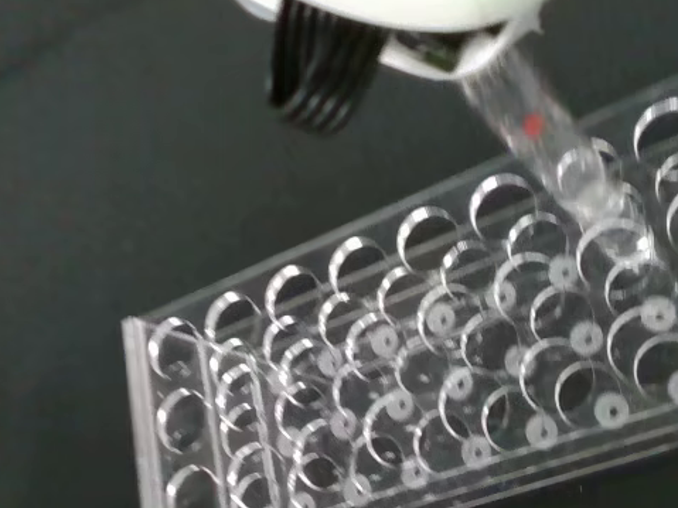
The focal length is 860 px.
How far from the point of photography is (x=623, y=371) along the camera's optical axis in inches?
10.92

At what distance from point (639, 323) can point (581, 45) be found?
0.357 ft

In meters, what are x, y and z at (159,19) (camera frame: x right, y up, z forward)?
(-0.089, 0.117, 0.433)

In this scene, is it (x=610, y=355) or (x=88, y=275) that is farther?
(x=88, y=275)

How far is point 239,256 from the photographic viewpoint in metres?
0.373

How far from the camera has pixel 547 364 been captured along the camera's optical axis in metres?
0.289

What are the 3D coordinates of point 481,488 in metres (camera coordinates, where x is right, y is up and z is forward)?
(0.049, -0.080, 0.295)

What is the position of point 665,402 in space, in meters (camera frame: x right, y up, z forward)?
(0.103, -0.047, 0.272)

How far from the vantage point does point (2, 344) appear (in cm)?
42.9

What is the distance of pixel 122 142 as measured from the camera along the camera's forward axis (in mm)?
424

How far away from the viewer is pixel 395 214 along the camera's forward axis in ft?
0.838

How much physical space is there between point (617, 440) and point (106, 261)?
245 millimetres

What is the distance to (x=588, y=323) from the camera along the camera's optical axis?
28.4cm

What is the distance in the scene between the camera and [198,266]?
0.382 meters

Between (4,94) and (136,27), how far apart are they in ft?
0.303

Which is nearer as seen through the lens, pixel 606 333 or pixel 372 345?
pixel 606 333

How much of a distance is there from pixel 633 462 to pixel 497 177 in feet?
0.345

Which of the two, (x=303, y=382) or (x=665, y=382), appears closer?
(x=665, y=382)

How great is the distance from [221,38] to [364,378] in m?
0.185

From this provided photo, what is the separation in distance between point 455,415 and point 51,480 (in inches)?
7.71

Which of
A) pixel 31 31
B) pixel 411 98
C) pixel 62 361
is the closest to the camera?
pixel 411 98

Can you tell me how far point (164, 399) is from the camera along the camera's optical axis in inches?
11.30

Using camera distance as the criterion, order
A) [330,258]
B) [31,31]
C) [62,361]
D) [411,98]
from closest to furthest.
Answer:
[330,258]
[411,98]
[62,361]
[31,31]
